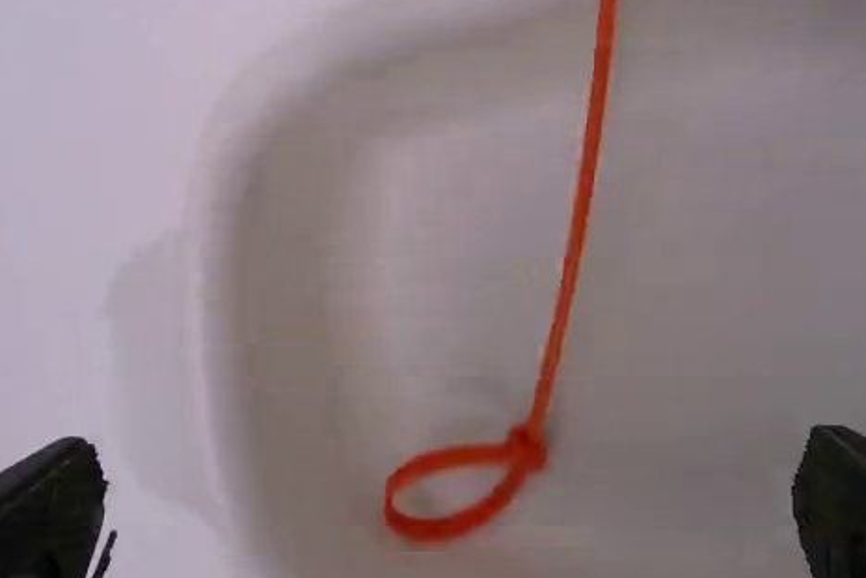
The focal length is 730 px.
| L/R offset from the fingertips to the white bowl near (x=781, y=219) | 7.1cm right |
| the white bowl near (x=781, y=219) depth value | 15.6cm |
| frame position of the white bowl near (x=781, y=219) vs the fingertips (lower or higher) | higher |
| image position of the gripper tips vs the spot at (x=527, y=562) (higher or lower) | higher |
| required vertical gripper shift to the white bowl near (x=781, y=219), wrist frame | 0.2cm up |
